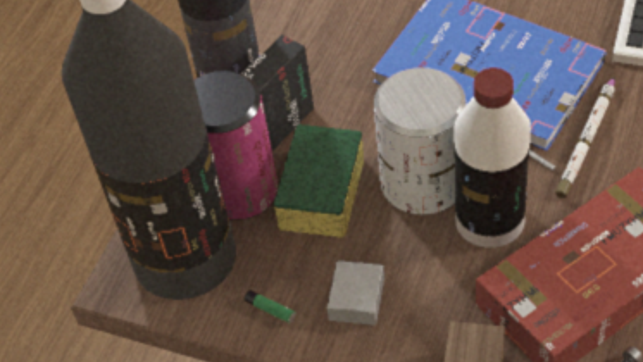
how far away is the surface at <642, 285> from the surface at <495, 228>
Approx. 5.1 inches

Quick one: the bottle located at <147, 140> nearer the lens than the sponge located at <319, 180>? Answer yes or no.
Yes

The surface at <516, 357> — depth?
Approx. 39.5 inches

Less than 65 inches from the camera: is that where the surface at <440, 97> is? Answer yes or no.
Yes

